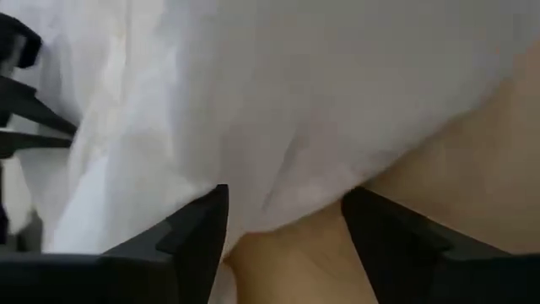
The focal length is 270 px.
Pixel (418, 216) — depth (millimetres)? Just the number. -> 76
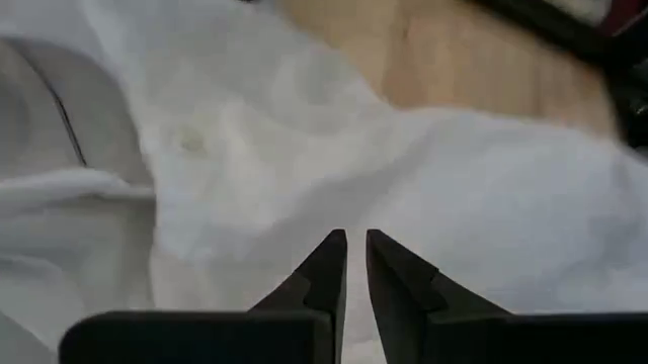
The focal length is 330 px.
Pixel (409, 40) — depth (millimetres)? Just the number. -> 326
